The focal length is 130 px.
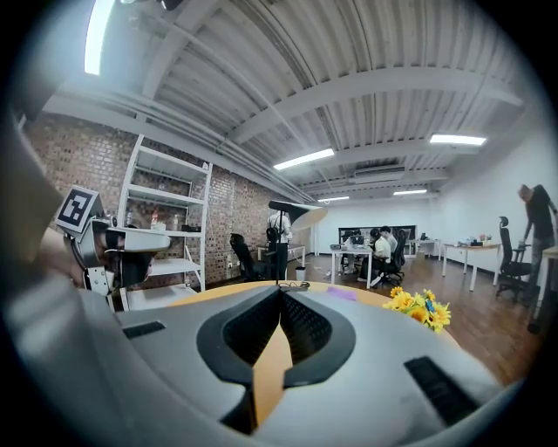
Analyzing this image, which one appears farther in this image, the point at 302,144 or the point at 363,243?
the point at 363,243

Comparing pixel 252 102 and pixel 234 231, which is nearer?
pixel 252 102

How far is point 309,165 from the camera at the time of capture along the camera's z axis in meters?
3.158

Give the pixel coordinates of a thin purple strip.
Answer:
[342, 294]

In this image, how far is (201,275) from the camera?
1.489m

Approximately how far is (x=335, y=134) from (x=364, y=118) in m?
0.609

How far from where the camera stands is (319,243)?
19.307 ft

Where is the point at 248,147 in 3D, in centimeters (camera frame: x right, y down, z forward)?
(-67.2, -166.6, 268.8)

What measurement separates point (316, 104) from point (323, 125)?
82.2 cm

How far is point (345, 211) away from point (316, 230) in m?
1.510

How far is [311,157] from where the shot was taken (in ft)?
6.692

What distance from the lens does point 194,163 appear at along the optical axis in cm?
205.4

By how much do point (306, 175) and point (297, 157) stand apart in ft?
6.705

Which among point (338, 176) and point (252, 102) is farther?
point (338, 176)

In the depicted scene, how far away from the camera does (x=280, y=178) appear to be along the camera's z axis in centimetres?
353.5

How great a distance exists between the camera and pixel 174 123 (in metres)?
1.348

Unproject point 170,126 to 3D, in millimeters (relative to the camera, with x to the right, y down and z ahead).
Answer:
(-1627, -1445, 1372)

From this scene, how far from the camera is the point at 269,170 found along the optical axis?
303.7 cm
